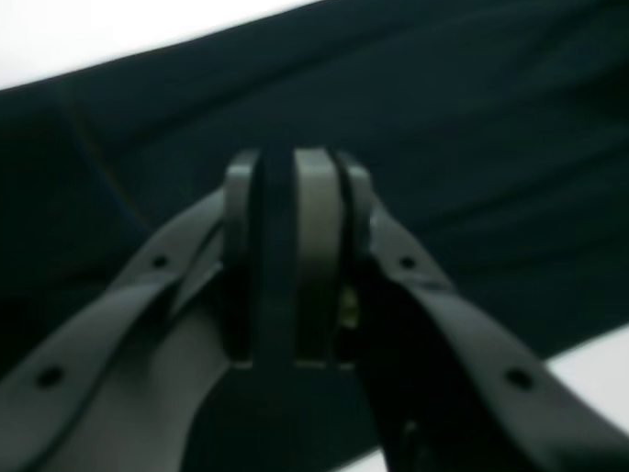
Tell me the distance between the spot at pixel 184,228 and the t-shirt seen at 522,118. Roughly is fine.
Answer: around 0.20 m
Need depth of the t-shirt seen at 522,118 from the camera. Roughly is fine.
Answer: around 0.25 m
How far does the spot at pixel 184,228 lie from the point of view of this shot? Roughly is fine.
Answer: around 0.10 m
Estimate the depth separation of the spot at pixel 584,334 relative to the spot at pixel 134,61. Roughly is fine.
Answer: around 0.06 m
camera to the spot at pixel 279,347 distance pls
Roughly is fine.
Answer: around 0.22 m
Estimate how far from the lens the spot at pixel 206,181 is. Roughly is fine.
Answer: around 0.21 m
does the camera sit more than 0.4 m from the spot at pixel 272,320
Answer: no
